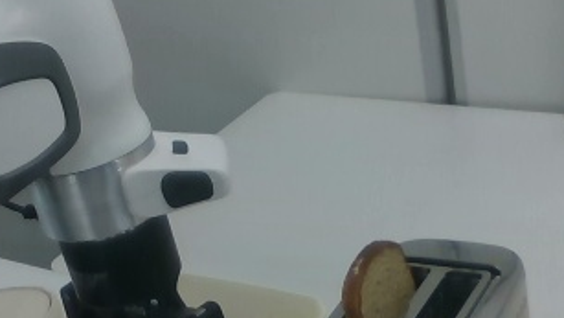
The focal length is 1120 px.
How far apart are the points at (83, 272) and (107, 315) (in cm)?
6.6
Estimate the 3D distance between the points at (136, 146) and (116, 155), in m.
0.01
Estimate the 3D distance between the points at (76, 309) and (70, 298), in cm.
0.9
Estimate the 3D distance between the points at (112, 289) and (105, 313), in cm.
6.5
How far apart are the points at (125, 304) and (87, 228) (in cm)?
6.1
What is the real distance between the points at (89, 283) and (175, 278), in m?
0.06
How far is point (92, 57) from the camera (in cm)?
65.5
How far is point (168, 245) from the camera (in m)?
0.74
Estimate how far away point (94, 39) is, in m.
0.65
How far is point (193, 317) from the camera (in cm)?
72.7
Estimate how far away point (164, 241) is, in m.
0.73
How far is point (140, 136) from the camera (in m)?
0.70
